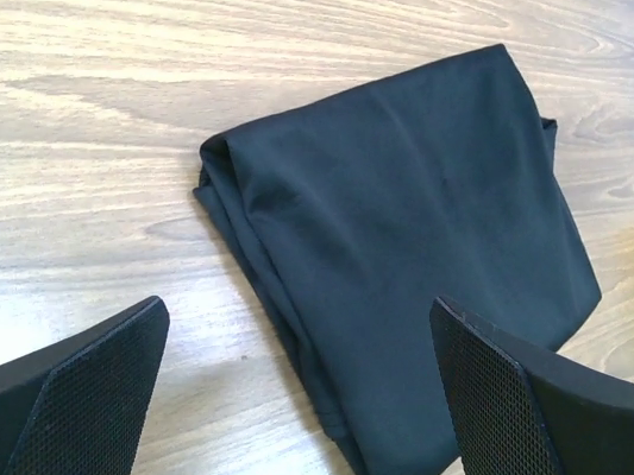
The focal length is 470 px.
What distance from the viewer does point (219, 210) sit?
0.750ft

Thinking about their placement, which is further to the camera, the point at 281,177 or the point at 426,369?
the point at 426,369

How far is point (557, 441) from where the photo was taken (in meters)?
0.072

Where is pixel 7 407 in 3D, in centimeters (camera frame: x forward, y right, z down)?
(7.3, -4.9, 2.7)

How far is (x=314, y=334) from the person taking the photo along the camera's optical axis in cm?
22.5

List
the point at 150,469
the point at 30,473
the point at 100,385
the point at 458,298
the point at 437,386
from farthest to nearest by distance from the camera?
the point at 458,298
the point at 437,386
the point at 150,469
the point at 100,385
the point at 30,473

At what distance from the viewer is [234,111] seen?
259mm

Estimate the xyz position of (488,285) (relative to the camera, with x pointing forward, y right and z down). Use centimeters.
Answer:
(30.2, 11.1, 3.1)

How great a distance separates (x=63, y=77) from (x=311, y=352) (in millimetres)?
176

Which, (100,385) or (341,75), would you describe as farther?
(341,75)

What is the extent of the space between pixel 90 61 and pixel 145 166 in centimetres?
5.8

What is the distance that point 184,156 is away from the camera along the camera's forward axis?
0.781ft

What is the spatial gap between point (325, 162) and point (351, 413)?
0.424ft

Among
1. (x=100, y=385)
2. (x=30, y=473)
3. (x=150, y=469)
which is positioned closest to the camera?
(x=30, y=473)

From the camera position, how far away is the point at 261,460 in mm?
216

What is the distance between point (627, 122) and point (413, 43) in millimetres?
285

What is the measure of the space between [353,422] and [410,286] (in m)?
0.087

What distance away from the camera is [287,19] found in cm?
29.5

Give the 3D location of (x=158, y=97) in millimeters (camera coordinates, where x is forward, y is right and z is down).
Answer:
(239, -81, -72)

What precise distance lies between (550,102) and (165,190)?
0.356 m

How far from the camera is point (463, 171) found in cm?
31.0

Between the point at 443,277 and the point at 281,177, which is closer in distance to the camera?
the point at 281,177

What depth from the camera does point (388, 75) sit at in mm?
327
